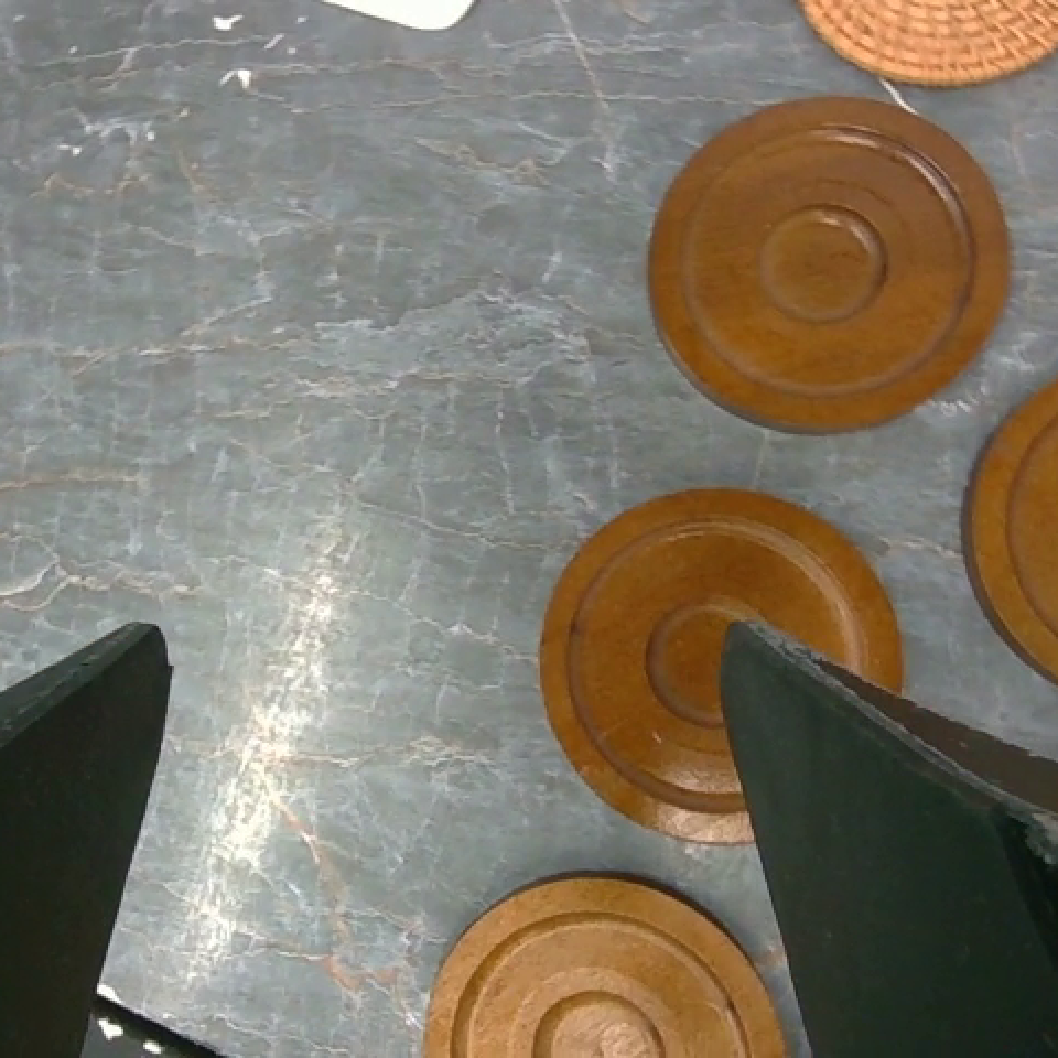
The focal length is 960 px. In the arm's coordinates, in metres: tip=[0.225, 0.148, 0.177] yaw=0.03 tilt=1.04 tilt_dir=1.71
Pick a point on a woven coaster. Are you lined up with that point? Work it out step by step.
Woven coaster: at (926, 42)
Spot straight below the gripper: (542, 658)
Gap right in the image ~ 0.129 m
Gap up in the image ~ 0.198 m
Image right, in the arm's axes = (cos(yaw), sin(yaw)) = (cos(0.03), sin(0.03)) = (1.000, 0.030)
Image up, in the arm's axes = (-sin(yaw), cos(yaw)) = (-0.030, 1.000)
Move = gap right * image right + gap up * image up = 0.129 * (1.000, 0.030) + 0.198 * (-0.030, 1.000) = (0.123, 0.202) m
Target = tip + move = (0.225, 0.148) + (0.123, 0.202) = (0.348, 0.350) m
Length of the move = sqrt(0.123**2 + 0.202**2) = 0.237 m
Lined up (within 0.02 m)? 0.237 >= 0.02, so no
